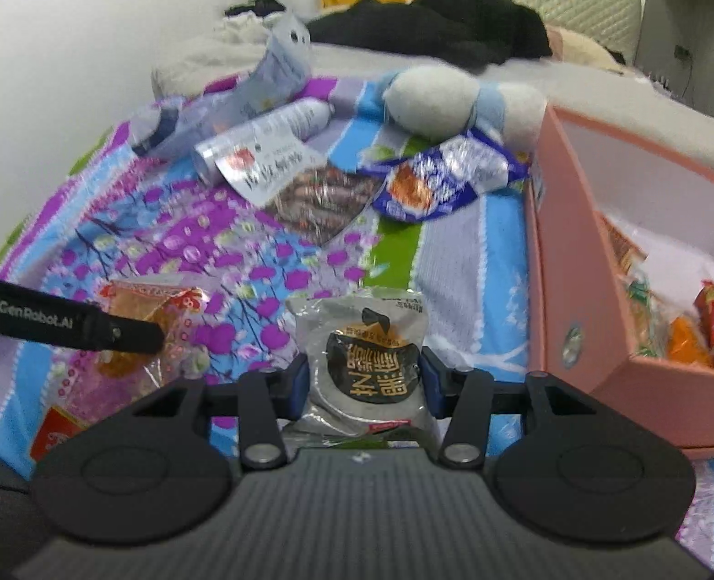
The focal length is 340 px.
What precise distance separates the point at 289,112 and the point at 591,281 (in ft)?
1.39

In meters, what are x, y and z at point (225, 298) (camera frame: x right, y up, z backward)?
(-0.108, -0.008, -0.266)

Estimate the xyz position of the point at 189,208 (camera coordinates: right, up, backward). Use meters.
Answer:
(-0.198, 0.094, -0.358)

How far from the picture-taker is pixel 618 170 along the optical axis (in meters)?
0.29

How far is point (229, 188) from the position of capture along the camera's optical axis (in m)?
0.38

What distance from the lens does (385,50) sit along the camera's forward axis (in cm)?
60.6

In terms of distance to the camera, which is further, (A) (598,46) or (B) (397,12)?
(A) (598,46)

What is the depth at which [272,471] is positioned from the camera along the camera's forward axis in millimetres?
53

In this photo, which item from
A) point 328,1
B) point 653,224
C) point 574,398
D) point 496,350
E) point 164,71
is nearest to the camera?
point 574,398

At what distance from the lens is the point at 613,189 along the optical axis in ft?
1.01

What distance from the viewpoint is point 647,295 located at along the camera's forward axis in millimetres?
248

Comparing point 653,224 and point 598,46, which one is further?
point 598,46

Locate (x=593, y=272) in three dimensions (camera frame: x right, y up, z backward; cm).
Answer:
(12.3, 0.8, -14.6)

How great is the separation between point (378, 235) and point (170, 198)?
0.27 meters

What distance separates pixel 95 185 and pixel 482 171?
56.6 centimetres

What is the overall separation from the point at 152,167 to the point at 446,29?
0.67m

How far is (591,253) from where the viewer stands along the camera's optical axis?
0.15 metres

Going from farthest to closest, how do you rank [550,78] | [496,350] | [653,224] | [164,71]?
[164,71] → [550,78] → [653,224] → [496,350]

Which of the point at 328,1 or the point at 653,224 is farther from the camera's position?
the point at 328,1

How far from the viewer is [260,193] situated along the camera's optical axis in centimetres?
36.2

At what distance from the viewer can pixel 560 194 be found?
218mm

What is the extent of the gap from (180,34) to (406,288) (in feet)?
5.42

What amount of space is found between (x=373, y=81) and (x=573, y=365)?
52.3 centimetres
